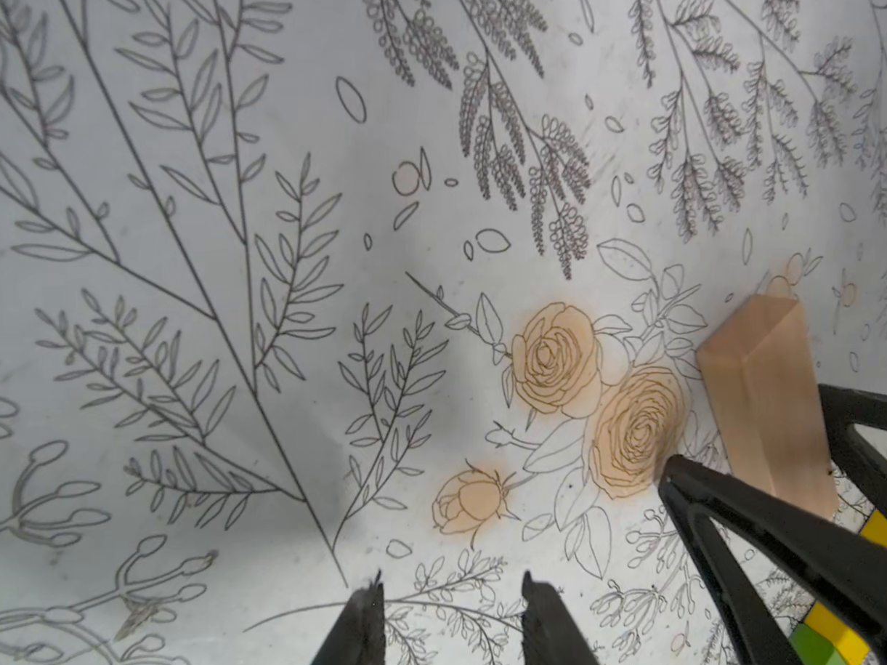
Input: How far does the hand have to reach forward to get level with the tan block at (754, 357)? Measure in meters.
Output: 0.057
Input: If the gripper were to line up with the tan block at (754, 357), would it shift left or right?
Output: right
